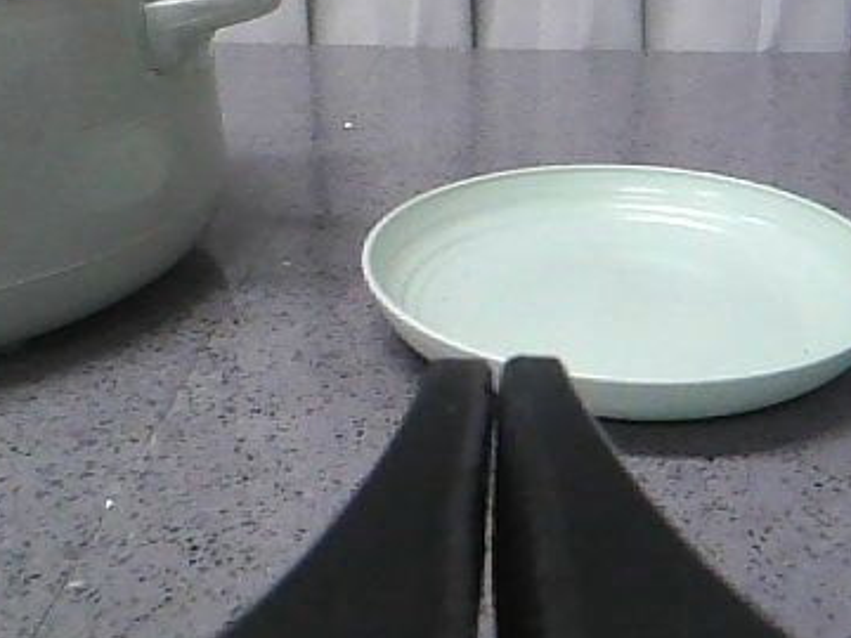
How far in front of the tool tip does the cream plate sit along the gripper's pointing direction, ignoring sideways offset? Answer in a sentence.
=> To be level with the cream plate, the gripper must still advance 0.306 m.
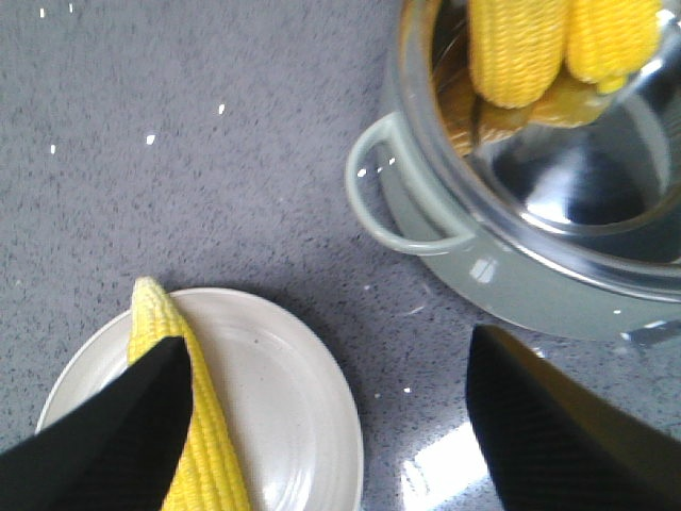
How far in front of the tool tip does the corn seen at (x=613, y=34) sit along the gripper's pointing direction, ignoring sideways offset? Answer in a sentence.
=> To be level with the corn seen at (x=613, y=34), the gripper must still advance 0.194 m.
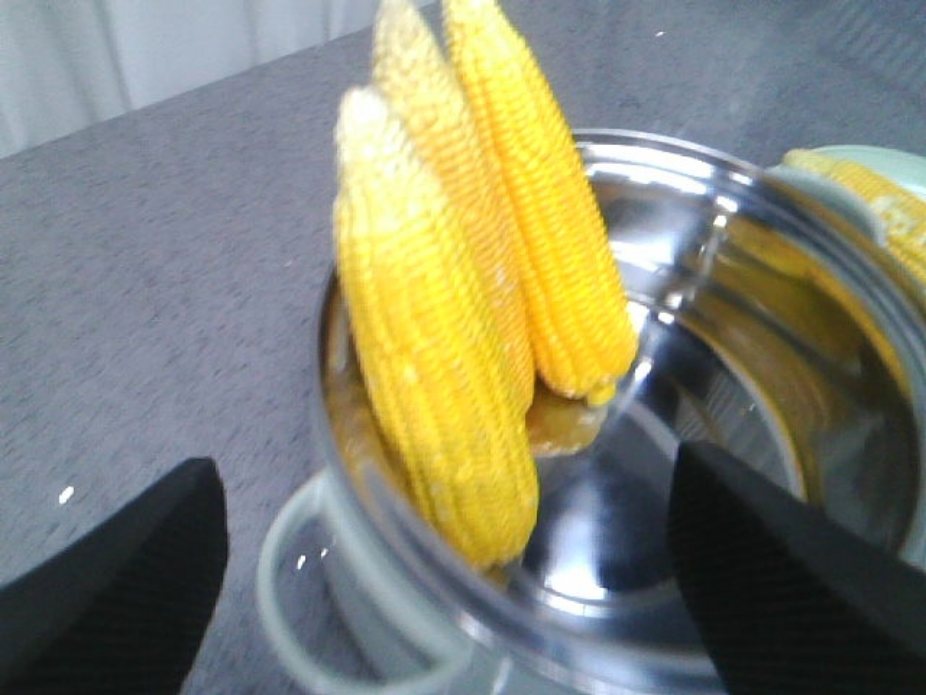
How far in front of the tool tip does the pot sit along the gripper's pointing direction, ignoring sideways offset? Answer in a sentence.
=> To be level with the pot, the gripper must still advance 0.199 m.
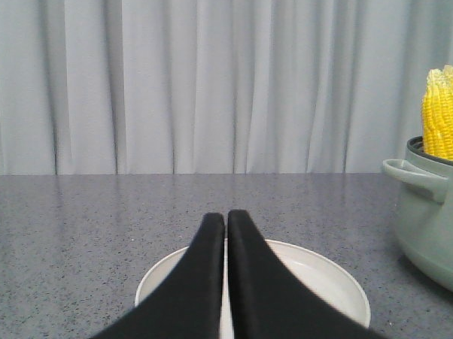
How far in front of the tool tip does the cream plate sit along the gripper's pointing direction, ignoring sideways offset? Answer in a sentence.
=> To be level with the cream plate, the gripper must still advance 0.182 m.
